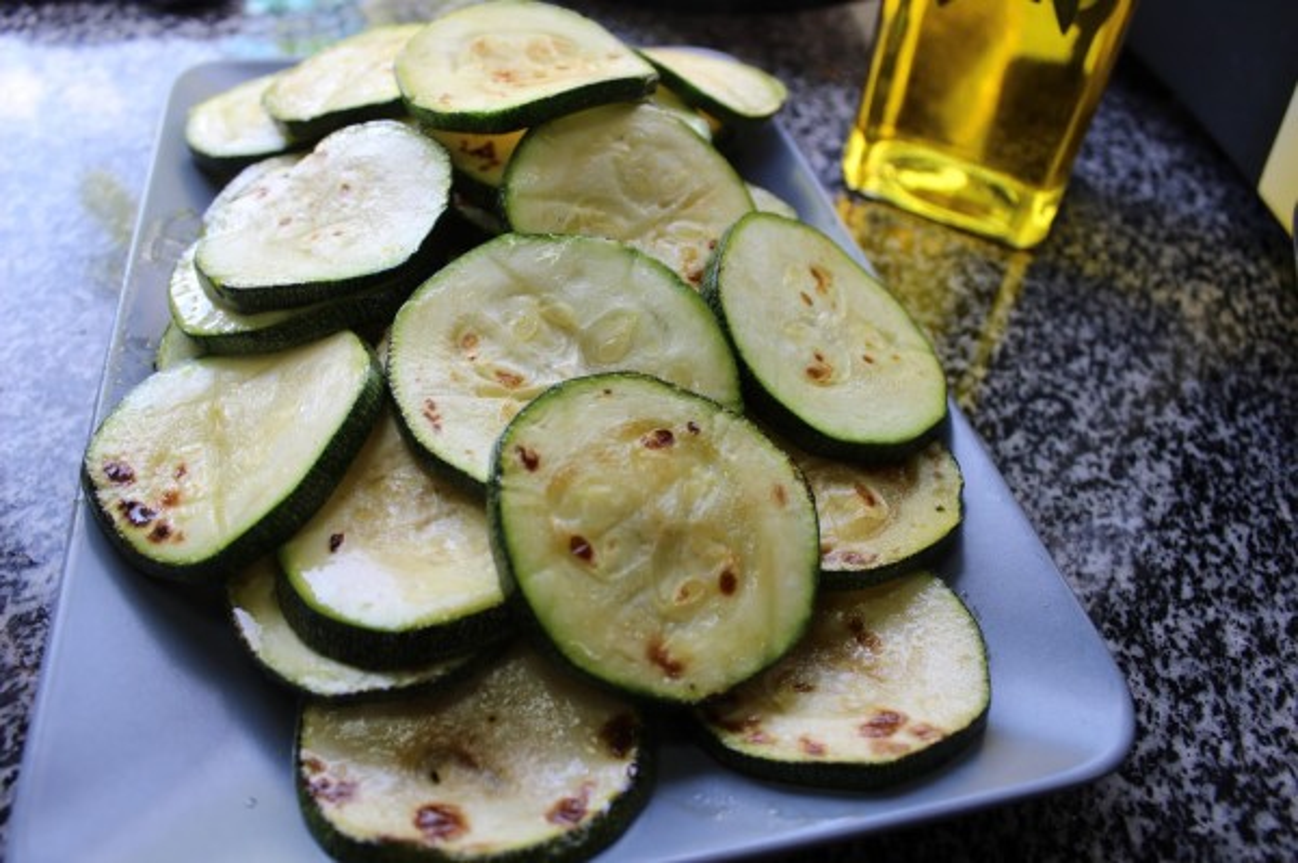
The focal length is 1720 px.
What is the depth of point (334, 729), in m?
0.27
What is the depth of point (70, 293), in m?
0.38
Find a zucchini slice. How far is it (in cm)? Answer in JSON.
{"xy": [541, 338], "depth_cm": 31.2}
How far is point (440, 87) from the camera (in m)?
0.34
